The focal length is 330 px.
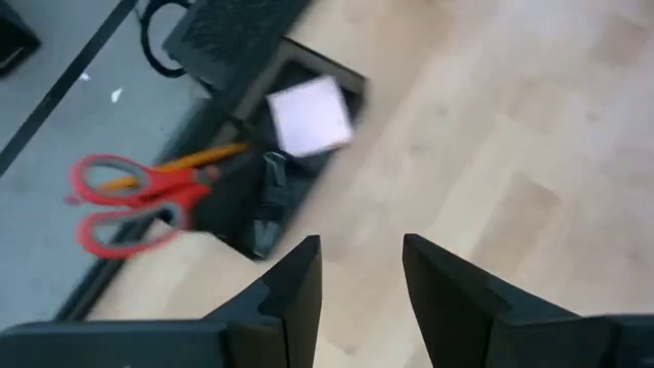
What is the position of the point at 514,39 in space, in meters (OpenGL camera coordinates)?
(0.208, 0.166, -0.368)

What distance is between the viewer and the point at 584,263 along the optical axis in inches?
12.73

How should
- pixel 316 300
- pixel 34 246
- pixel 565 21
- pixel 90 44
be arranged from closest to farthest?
pixel 316 300, pixel 565 21, pixel 34 246, pixel 90 44

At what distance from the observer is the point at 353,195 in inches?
13.85

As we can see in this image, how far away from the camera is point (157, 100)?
4.308 ft

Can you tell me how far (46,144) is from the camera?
4.338 feet

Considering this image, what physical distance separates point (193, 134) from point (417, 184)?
24.0cm

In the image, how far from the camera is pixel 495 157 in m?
0.347

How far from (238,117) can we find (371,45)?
0.564ft

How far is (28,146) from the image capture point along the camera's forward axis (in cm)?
132.7

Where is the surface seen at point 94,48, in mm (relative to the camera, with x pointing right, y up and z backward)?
(-991, 585, -1379)

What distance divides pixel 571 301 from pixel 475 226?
0.371 feet

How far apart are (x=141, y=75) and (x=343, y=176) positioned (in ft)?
4.377

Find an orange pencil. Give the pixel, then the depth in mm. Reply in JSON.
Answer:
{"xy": [204, 156], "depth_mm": 314}

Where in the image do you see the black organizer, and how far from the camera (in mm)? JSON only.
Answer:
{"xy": [255, 194], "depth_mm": 340}

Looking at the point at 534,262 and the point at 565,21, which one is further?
the point at 565,21

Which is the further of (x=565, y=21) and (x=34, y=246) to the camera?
(x=34, y=246)

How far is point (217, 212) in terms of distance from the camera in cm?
31.2

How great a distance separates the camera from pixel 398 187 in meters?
0.350
